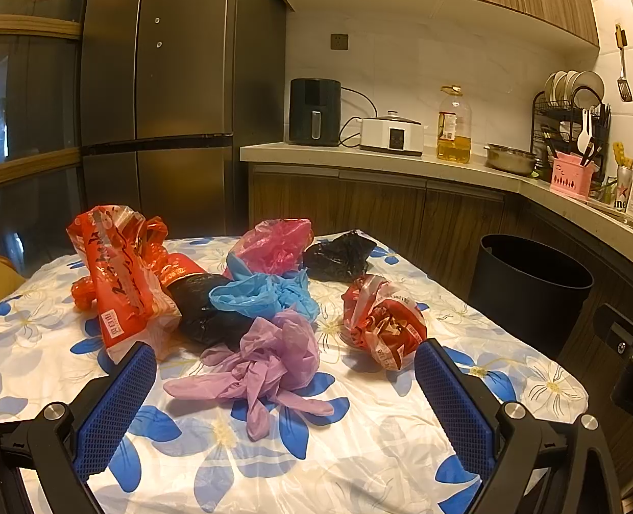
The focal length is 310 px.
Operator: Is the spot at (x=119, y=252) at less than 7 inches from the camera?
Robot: No
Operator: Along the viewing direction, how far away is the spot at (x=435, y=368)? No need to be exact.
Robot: I'd say 4 inches.
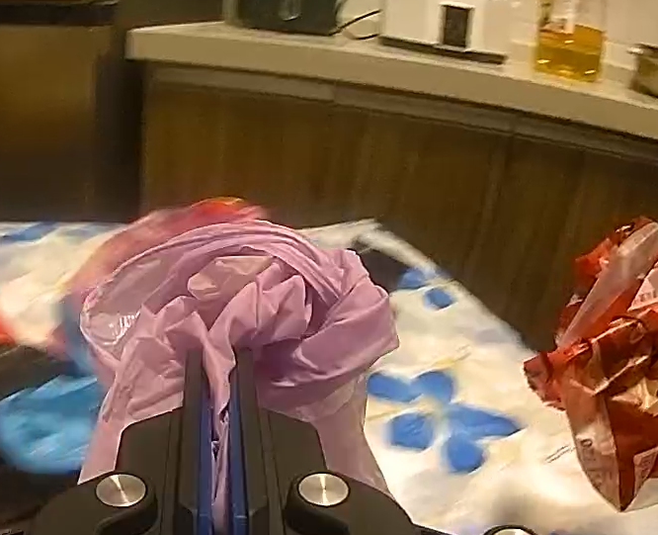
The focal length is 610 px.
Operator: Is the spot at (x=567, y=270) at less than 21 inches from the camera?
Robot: No
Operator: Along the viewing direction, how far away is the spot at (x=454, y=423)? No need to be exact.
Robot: I'd say 14 inches.
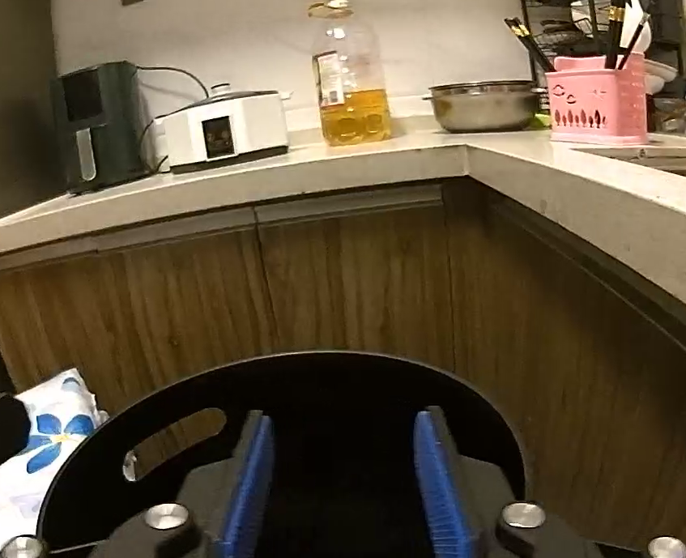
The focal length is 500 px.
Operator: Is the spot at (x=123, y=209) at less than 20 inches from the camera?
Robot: No
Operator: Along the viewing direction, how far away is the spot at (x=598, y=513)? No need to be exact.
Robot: I'd say 15 inches.
